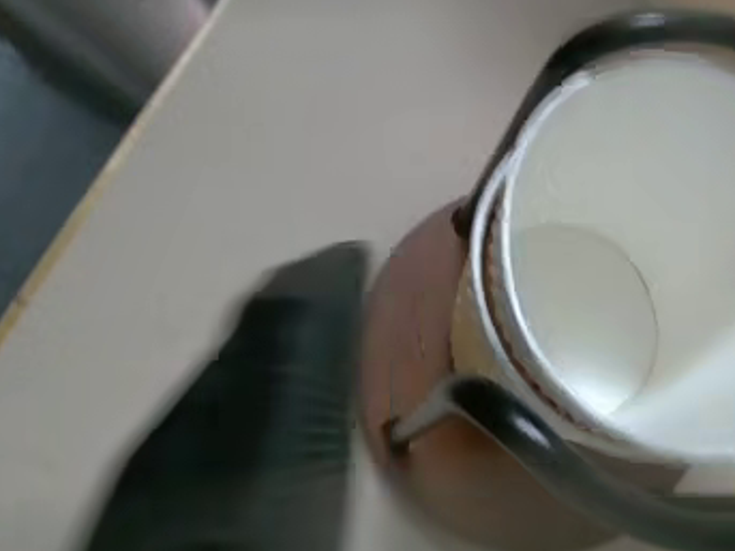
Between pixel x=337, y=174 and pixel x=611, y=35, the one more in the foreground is pixel x=611, y=35.
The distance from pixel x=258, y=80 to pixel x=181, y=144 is 3cm.
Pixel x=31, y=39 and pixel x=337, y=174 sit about 24cm from each other.
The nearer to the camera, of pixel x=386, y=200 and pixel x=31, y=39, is pixel x=386, y=200.
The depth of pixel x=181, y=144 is 26cm.
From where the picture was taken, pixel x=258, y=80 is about 27cm away.
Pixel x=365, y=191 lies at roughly 26cm from the camera.
